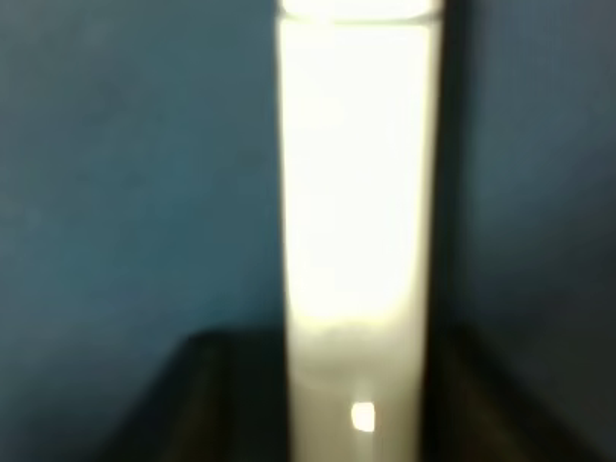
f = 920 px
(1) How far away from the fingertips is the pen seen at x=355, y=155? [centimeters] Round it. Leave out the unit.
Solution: 5
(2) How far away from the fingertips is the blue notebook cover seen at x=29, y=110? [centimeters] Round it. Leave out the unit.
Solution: 5
